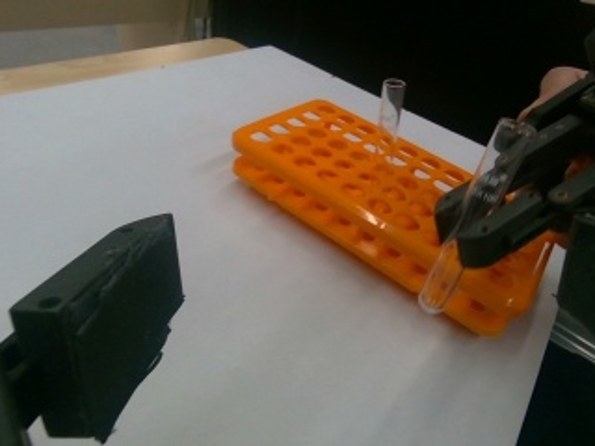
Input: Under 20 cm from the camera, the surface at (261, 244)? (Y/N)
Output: N
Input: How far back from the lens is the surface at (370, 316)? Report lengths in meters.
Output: approximately 0.27 m
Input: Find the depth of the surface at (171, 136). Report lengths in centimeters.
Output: approximately 39 cm
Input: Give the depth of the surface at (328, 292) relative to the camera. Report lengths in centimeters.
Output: approximately 28 cm
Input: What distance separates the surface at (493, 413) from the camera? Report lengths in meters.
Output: approximately 0.23 m
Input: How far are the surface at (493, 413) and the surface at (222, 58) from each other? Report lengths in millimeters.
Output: approximately 518 mm
